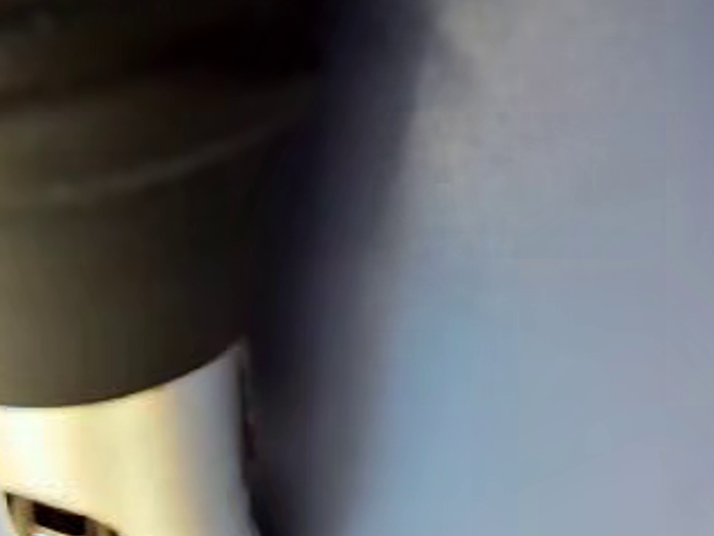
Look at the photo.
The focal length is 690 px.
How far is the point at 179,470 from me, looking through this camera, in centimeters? That's 10.4 cm.
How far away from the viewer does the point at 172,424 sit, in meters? 0.099 m or so.
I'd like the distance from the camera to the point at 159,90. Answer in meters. I'd say 0.072 m.
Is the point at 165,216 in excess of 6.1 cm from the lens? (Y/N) Y
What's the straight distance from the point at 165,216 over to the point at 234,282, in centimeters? The distance is about 1.8 cm.
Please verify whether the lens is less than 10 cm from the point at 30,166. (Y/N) Y
